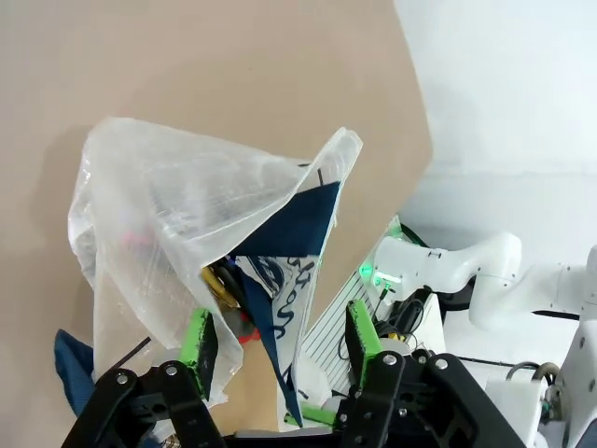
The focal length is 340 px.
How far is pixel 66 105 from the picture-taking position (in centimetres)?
23.9

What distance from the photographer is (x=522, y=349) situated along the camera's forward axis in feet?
6.678

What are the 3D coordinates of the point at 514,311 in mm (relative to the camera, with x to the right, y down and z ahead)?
(542, 208, 708)

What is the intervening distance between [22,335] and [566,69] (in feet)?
4.080

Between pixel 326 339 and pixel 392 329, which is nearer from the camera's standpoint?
pixel 326 339

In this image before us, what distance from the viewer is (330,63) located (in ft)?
1.555

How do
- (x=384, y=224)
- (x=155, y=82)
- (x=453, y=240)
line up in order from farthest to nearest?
1. (x=453, y=240)
2. (x=384, y=224)
3. (x=155, y=82)

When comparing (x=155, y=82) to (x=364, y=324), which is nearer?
(x=364, y=324)

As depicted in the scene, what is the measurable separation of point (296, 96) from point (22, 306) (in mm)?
408

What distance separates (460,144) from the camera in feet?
3.535

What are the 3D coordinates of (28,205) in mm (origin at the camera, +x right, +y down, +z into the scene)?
(-237, -20, 229)

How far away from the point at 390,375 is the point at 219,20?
0.388m

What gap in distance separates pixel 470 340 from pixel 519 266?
189.3 centimetres

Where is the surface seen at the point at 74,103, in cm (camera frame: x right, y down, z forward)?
(-20.3, -11.3, 24.4)

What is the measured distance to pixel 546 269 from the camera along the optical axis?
0.662 meters

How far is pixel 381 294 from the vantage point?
0.913 m

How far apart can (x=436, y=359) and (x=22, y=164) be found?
323 millimetres

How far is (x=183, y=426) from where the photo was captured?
2.89 inches

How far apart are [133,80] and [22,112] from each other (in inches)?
4.51

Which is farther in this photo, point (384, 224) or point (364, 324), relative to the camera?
point (384, 224)

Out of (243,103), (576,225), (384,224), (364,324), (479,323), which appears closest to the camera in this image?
(364,324)

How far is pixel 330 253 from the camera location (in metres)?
0.536

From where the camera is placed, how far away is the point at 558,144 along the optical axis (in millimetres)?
856
